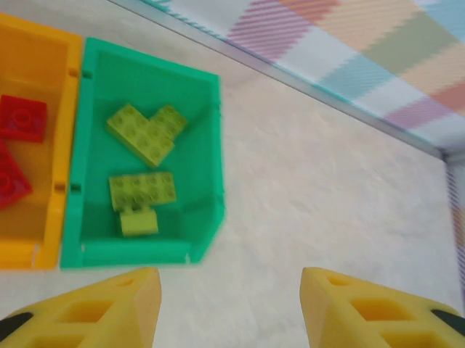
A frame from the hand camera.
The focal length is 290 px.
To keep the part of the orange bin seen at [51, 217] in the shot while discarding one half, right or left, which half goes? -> right
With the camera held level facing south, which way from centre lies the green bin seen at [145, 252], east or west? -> east
